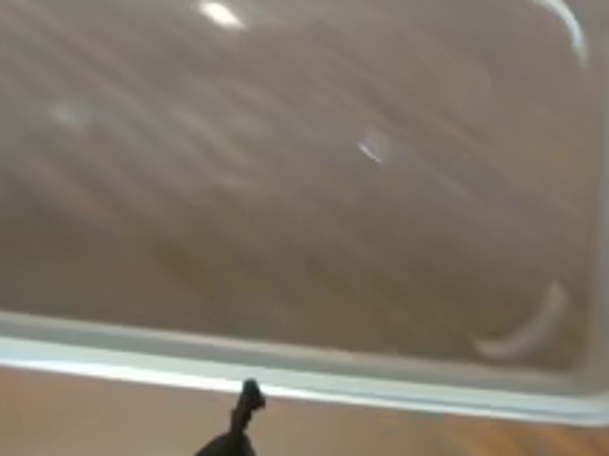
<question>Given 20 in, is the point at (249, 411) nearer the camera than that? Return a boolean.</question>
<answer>True</answer>
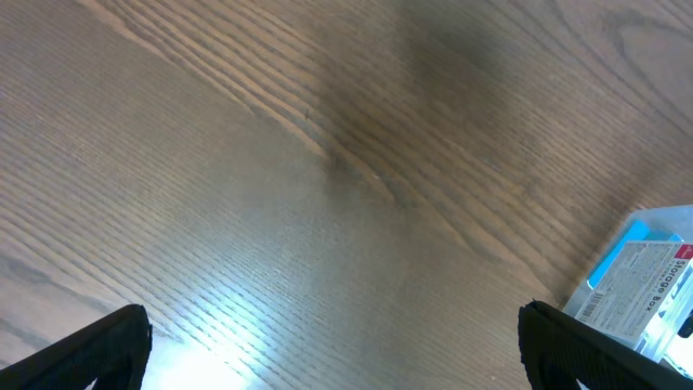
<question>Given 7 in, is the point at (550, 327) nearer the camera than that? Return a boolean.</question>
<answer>True</answer>
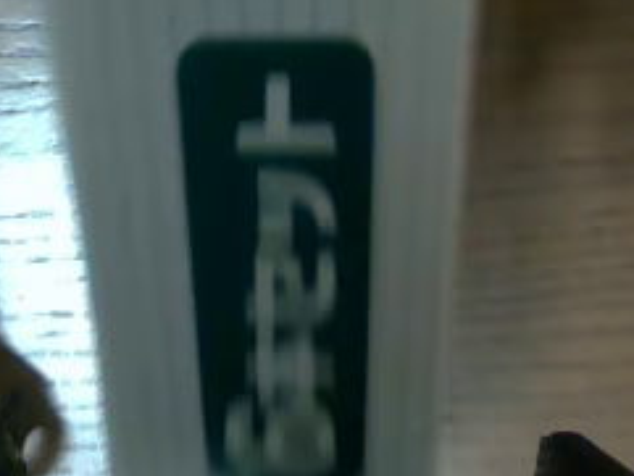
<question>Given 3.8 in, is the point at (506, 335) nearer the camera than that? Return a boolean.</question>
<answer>False</answer>
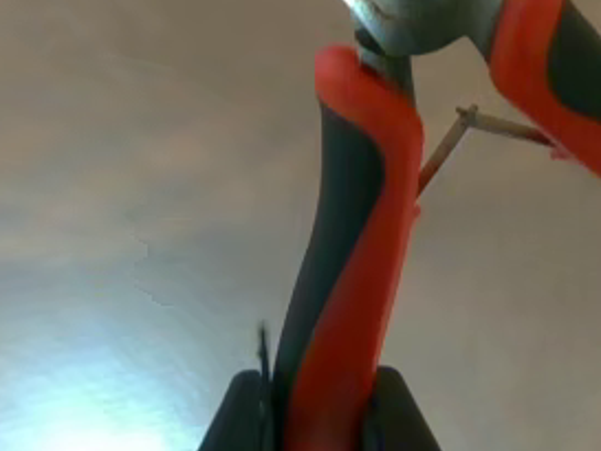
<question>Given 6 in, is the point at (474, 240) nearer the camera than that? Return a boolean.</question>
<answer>False</answer>
